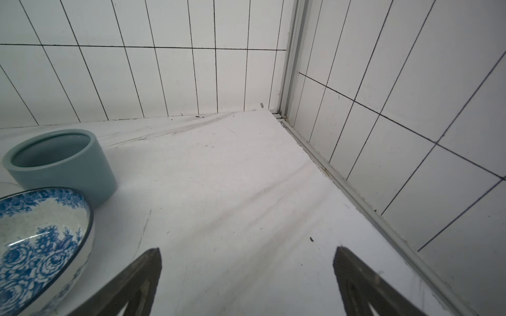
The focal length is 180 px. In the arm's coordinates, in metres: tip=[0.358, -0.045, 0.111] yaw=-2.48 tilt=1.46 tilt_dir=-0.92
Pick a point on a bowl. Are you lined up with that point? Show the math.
Bowl: pixel (46, 216)
Where the gripper would land if lowered straight down: below the picture
Error right in the picture ≈ -0.211 m
Error up in the picture ≈ 0.072 m
Picture right, in the arm's axes = (cos(yaw), sin(yaw)) = (cos(-2.48), sin(-2.48)) = (-0.789, -0.614)
Picture up, in the arm's axes = (-sin(yaw), cos(yaw)) = (0.614, -0.789)
Move = error right × picture right + error up × picture up = -0.211 × (-0.789, -0.614) + 0.072 × (0.614, -0.789) = (0.211, 0.073) m
New position = tip + move = (0.358, -0.045) + (0.211, 0.073) = (0.569, 0.028) m
Distance to move = √(0.211² + 0.073²) = 0.223 m
Lined up (within 0.02 m)? 0.223 ≥ 0.02, so no
